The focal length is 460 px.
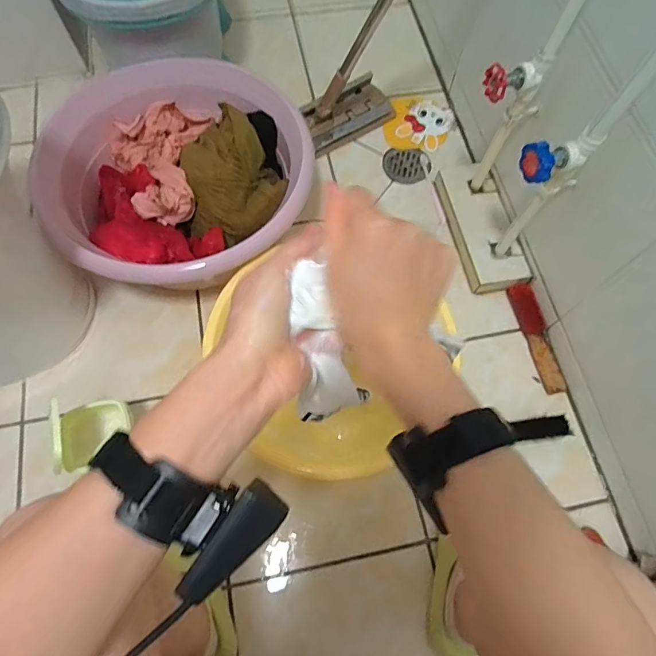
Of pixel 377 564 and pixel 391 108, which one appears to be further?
pixel 391 108

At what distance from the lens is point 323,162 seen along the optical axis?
1013 mm

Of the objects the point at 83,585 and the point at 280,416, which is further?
the point at 280,416

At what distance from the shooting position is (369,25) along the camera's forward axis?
0.759m

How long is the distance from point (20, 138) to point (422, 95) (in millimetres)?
922

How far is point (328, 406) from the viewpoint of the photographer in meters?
0.376

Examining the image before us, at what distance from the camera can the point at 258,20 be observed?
1208 mm

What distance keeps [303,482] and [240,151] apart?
0.578 m

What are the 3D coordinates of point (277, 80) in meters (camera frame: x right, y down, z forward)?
(-0.119, -0.589, 1.091)

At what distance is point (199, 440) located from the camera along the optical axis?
24.7 centimetres

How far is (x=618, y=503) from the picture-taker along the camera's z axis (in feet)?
2.425

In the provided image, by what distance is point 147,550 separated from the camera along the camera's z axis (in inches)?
9.26

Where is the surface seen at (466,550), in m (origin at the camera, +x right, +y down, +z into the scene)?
(0.072, 0.115, 0.238)

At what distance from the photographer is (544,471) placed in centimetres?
76.2

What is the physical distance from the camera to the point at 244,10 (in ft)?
3.944

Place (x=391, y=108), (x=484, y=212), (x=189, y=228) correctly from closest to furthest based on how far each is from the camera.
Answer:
1. (x=189, y=228)
2. (x=484, y=212)
3. (x=391, y=108)

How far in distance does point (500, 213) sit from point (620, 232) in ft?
0.972

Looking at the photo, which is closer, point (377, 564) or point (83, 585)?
point (83, 585)

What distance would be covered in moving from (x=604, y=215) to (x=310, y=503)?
0.625m

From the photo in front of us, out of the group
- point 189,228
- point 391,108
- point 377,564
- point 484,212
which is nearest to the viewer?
point 377,564

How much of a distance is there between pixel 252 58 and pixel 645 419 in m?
1.119

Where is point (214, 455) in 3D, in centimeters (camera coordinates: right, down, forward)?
(-6.2, 7.0, 25.2)

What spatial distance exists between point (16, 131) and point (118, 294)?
1.665ft
